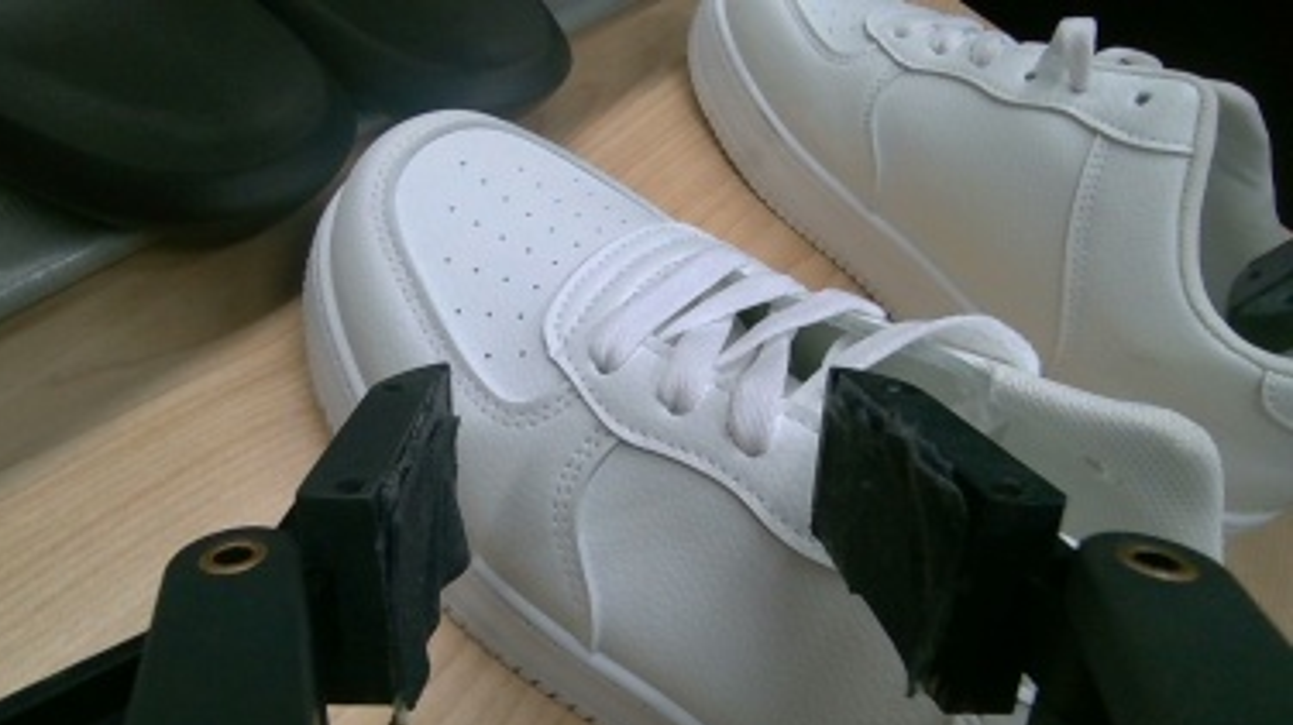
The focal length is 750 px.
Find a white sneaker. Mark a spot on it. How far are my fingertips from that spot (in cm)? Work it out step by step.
Where the fingertips would meet: at (630, 425), depth ~ 11.2 cm
White sneaker: at (651, 589), depth ~ 14.7 cm
Ahead = object depth - fingertip depth = 14.7 - 11.2 = 3.5 cm
Right of the fingertips ~ 0.7 cm
Down from the fingertips ~ 3.3 cm
Distance = sqrt(ahead**2 + right**2 + down**2) = sqrt(3.5**2 + 0.7**2 + 3.3**2) = 4.9 cm
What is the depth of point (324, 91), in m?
0.211
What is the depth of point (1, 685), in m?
0.148
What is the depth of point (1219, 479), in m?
0.109
